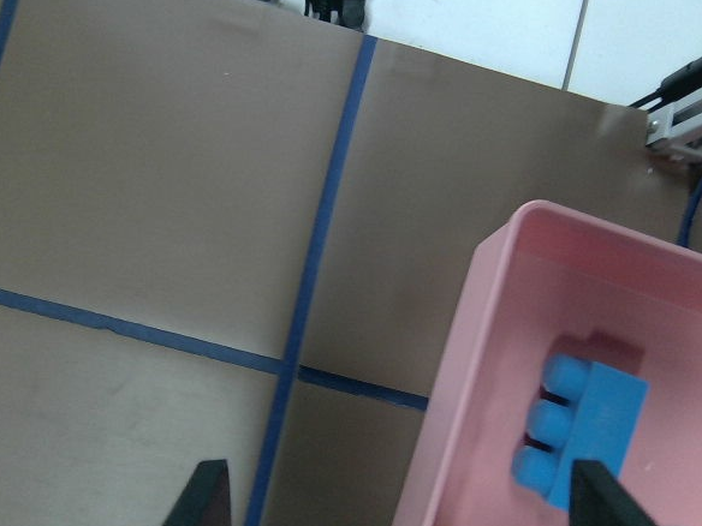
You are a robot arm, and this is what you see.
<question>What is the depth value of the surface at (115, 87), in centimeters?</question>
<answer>38.3cm.</answer>
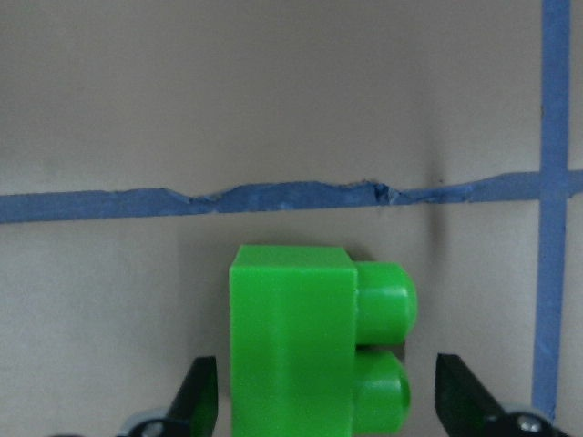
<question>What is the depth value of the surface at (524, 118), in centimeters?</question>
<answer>15.1cm.</answer>
